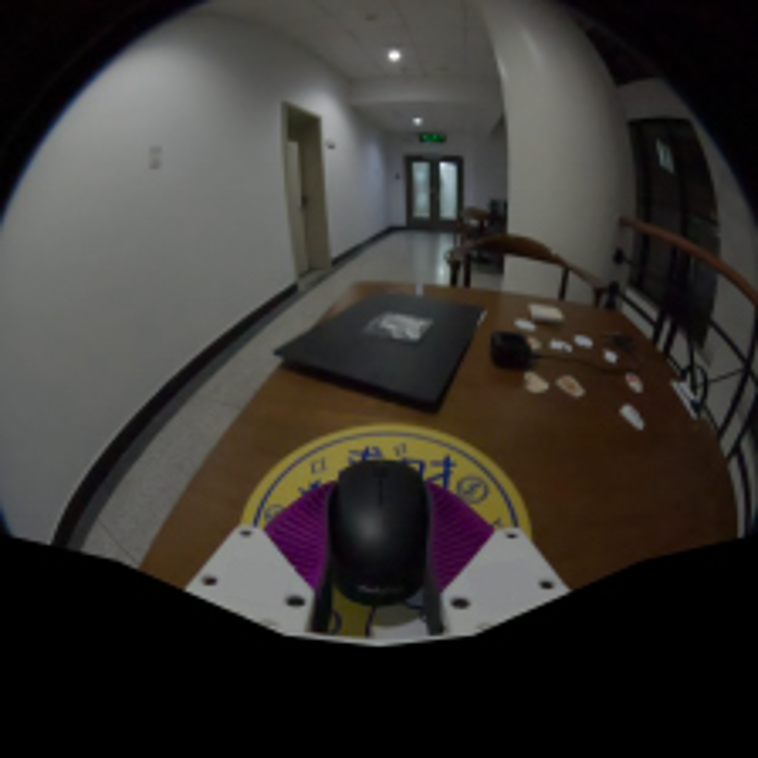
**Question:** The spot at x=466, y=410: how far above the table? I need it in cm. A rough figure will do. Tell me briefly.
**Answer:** Measured up from the table, the spot at x=466, y=410 is at 0 cm.

